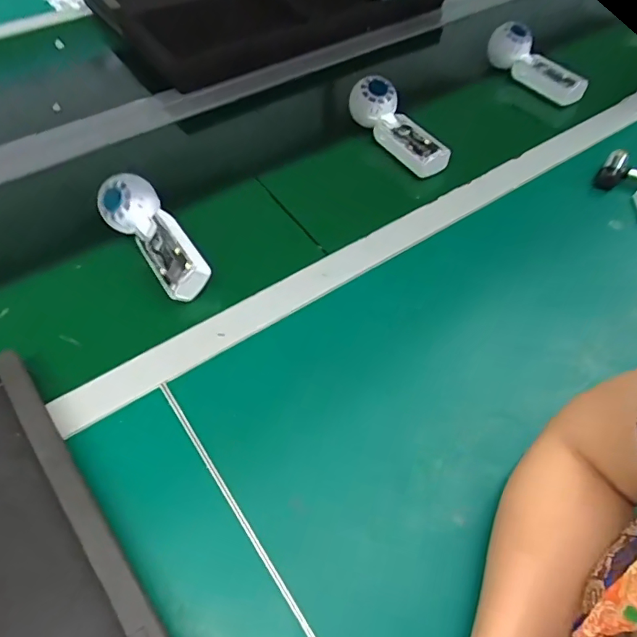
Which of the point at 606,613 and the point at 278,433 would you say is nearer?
the point at 606,613

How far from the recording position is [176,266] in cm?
49.2

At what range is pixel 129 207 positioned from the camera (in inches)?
20.58

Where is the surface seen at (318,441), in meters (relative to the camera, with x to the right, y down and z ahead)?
(0.000, 0.105, 0.415)

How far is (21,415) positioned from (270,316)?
0.229 meters

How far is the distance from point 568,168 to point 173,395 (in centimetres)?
56.8

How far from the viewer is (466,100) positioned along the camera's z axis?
2.633 ft

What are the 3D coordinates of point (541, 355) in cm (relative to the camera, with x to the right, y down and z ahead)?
(22.0, 3.6, 47.5)

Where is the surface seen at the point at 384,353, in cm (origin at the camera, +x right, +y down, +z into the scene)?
(6.5, 3.5, 48.0)

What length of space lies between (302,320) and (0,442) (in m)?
0.279

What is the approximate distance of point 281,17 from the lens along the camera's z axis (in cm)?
99.5

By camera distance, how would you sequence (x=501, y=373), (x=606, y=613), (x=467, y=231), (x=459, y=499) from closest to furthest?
(x=606, y=613)
(x=459, y=499)
(x=501, y=373)
(x=467, y=231)

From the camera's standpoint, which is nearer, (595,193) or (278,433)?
(278,433)

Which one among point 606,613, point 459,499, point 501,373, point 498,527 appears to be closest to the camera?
point 606,613

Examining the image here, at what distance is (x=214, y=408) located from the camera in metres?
0.420

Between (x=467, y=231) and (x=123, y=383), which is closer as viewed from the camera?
(x=123, y=383)

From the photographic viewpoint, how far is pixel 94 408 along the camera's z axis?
0.425 m

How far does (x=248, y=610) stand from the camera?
1.118ft

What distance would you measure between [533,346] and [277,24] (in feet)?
2.951

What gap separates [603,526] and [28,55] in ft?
3.771

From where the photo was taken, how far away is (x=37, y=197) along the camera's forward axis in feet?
2.346

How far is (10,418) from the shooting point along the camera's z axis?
15.79 inches

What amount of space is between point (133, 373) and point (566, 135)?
643 mm
